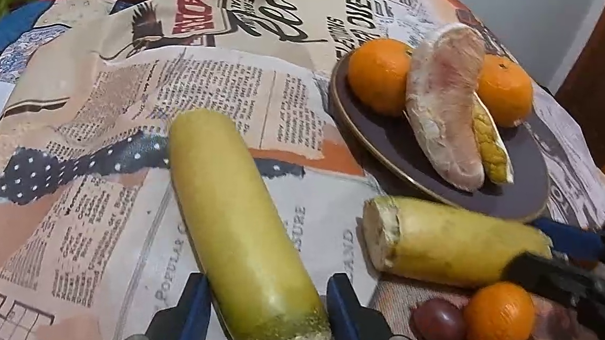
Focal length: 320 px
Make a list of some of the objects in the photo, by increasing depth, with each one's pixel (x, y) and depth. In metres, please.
1. peeled pomelo segment: [443, 77], 0.157 m
2. peeled pomelo segment: [496, 160], 0.167 m
3. dark purple plate: [392, 140], 0.199 m

